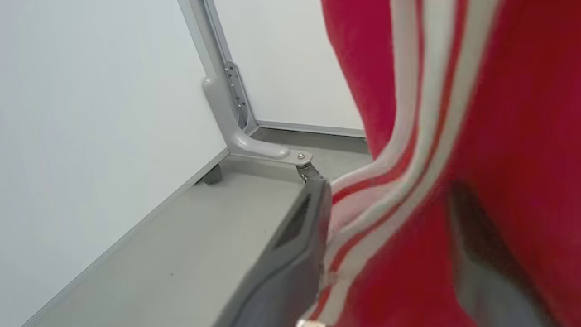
Is the spot at x=55, y=278 nearer to the point the photo was taken from than the spot at x=162, y=84? Yes or no?
Answer: yes
Tell me which of the spot at x=112, y=118 and the spot at x=204, y=138 is more distant from the lens.
Answer: the spot at x=204, y=138
Which sits closer to the camera, the spot at x=54, y=114 or the spot at x=313, y=51, in this frame?
Answer: the spot at x=54, y=114
Does the spot at x=33, y=104 sit beyond the 0.32 m mark from the camera? Yes or no?
Answer: yes
